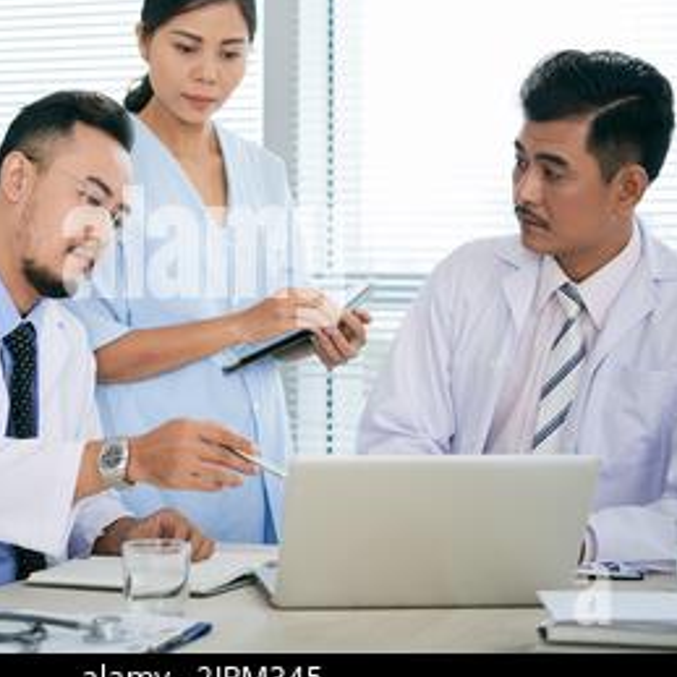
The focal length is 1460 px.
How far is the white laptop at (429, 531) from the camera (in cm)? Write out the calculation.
Edge pixels: (281, 531), (585, 531)
True span across the view: about 32.9 cm
Apparent span = 585 - 281 = 304 px
Depth = focal length * true span / apparent span = 1460 * 32.9 / 304 = 158.0 cm
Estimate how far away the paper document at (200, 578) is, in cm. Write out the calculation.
Edge pixels: (27, 579), (276, 559)
True span across the view: about 30.5 cm
Apparent span = sqrt((276 - 27)^2 + (579 - 559)^2) = 250 px
Depth = focal length * true span / apparent span = 1460 * 30.5 / 250 = 178.1 cm
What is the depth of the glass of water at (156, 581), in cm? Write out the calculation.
Edge pixels: (156, 538), (156, 614)
True span across the view: about 8.1 cm
Apparent span = 614 - 538 = 76 px
Depth = focal length * true span / apparent span = 1460 * 8.1 / 76 = 155.6 cm
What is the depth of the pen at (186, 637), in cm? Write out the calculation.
Edge pixels: (155, 652), (211, 624)
True span across the view: about 6.3 cm
Apparent span = sqrt((211 - 155)^2 + (652 - 624)^2) = 63 px
Depth = focal length * true span / apparent span = 1460 * 6.3 / 63 = 146.0 cm
